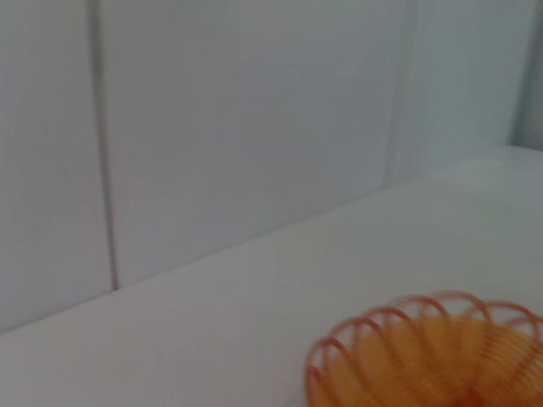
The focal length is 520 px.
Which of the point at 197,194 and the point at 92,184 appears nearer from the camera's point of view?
the point at 92,184

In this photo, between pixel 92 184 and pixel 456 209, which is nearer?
pixel 92 184

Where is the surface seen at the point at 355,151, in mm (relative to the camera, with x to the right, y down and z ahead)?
(104, -64, 601)

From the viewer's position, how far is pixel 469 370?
32.8cm

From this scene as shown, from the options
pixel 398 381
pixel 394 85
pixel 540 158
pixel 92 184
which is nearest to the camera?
pixel 398 381

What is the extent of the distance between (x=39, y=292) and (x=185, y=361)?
12.7 centimetres

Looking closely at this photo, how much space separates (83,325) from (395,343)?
0.232 meters

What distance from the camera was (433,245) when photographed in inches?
20.78

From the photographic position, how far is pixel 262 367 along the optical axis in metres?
0.353

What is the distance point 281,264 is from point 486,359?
206 millimetres

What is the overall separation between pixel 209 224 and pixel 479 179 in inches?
16.93

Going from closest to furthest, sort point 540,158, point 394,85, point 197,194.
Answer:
point 197,194 → point 394,85 → point 540,158

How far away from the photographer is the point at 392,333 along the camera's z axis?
322 mm

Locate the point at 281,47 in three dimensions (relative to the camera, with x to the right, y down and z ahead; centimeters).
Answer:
(1.4, -14.3, 46.6)

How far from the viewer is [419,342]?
0.328 m

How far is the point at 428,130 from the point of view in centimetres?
69.7

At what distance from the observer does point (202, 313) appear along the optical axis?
16.24 inches

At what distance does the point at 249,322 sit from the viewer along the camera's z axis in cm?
40.1

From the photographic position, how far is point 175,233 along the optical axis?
0.461 metres

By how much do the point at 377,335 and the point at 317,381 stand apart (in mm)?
59

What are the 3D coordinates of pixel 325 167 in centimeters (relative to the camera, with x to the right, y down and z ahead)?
(6.6, -4.3, 57.2)

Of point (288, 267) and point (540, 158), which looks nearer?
point (288, 267)

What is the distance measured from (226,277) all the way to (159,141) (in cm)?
13.6
